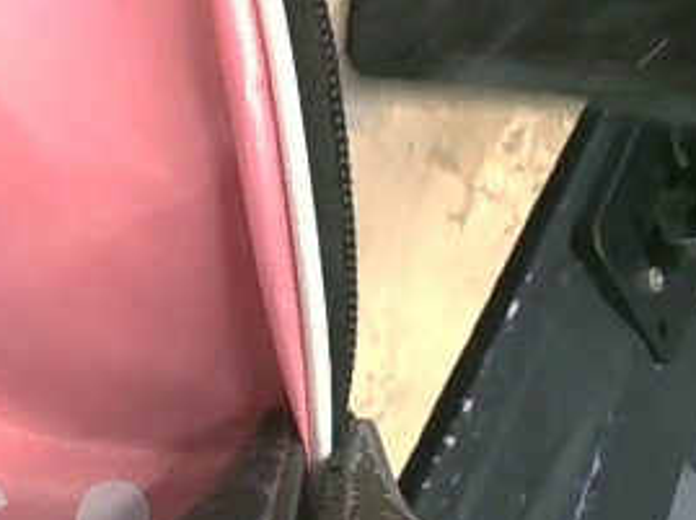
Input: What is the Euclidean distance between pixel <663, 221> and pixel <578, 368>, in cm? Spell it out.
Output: eight centimetres
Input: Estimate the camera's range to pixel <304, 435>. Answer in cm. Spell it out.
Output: thirteen centimetres
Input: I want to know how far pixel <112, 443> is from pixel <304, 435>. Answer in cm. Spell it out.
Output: three centimetres
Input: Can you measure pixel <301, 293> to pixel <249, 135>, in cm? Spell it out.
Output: two centimetres
